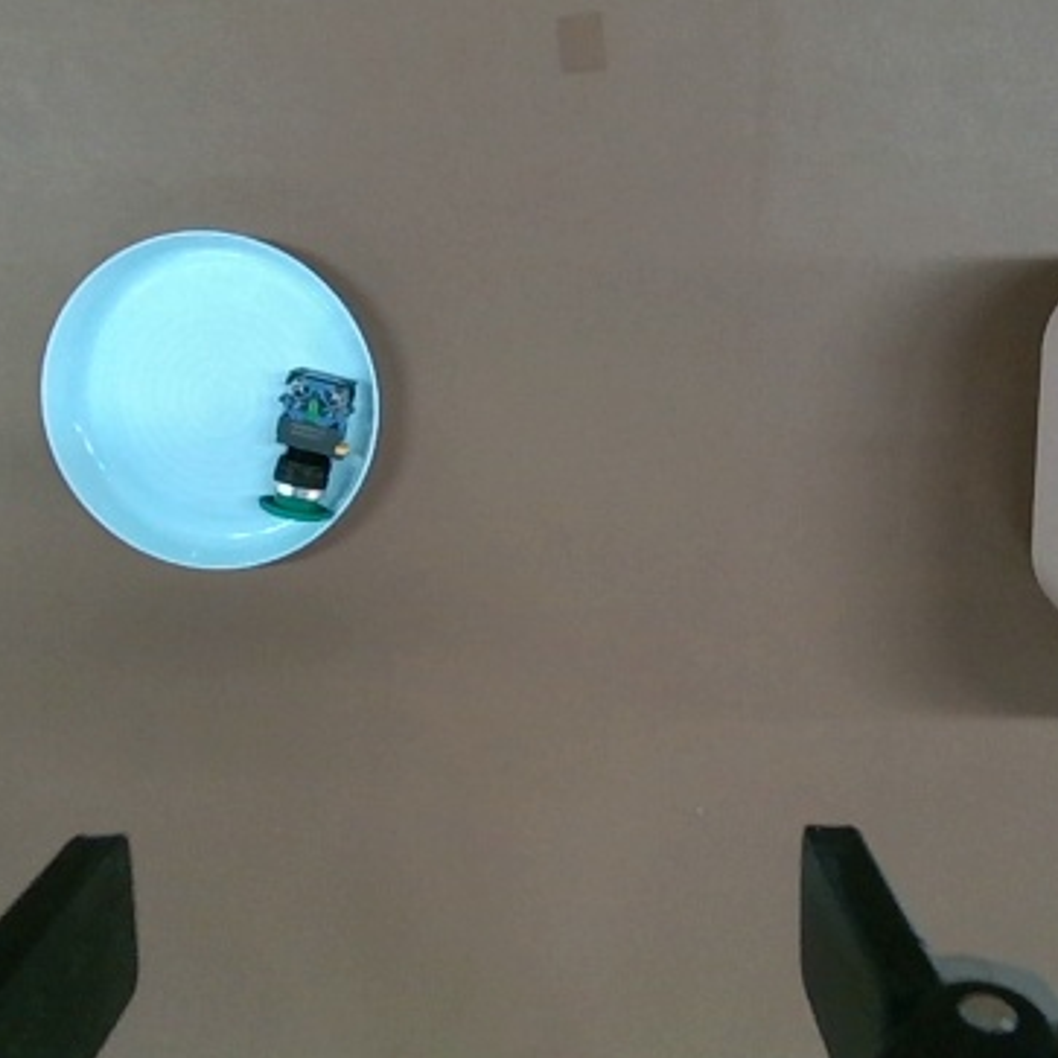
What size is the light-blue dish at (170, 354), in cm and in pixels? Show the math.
Actual size ≈ 18.2 cm
Edges: (211, 231), (211, 566)
Size in pixels = 566 − 231 = 335 px
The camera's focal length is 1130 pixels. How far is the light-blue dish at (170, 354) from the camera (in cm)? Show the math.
Depth = focal length × actual size ÷ size in pixels = 1130 × 18.2 ÷ 335 = 61.4 cm
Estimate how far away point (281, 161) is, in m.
0.598
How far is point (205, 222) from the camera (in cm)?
60.5
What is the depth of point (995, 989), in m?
0.107
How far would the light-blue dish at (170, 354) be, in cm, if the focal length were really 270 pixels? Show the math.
Depth = focal length × actual size ÷ size in pixels = 270 × 18.2 ÷ 335 = 14.7 cm
